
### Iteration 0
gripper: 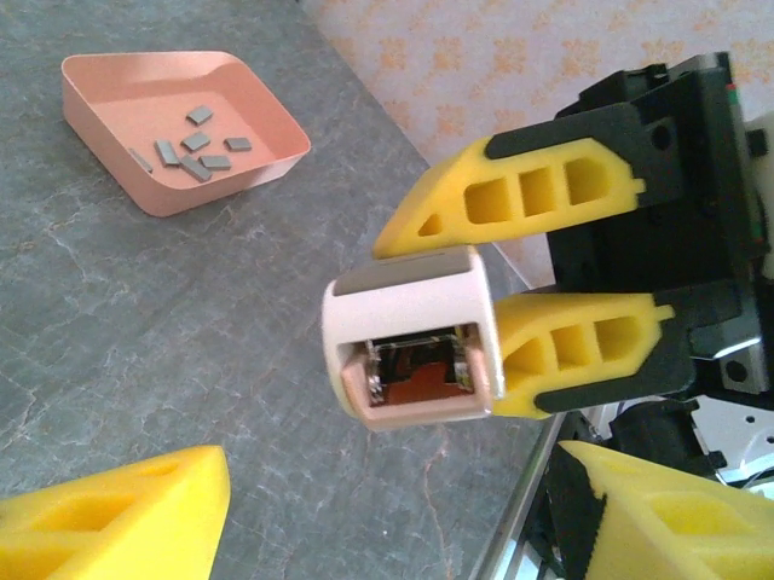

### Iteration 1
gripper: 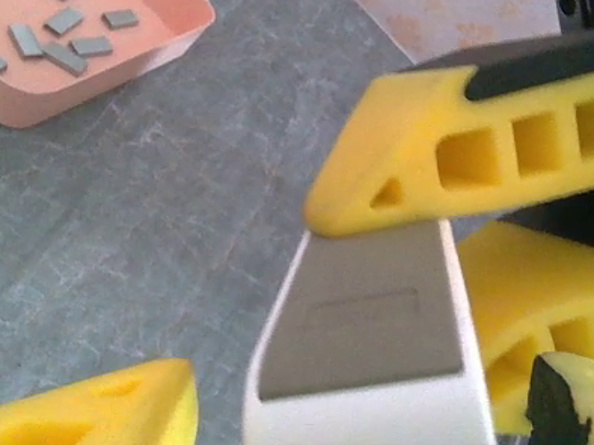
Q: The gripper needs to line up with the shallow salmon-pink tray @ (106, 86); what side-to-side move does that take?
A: 17.1 centimetres to the left
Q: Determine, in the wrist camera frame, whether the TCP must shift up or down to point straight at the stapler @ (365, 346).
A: up
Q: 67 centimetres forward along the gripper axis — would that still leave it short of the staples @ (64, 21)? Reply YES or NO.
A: NO
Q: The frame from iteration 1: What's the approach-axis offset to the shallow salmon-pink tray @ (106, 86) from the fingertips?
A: 30.5 centimetres
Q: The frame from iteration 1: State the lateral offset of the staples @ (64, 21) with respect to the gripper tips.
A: 20.9 centimetres to the left
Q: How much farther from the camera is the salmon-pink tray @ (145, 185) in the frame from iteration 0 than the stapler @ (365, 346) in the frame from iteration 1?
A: 27.1 centimetres
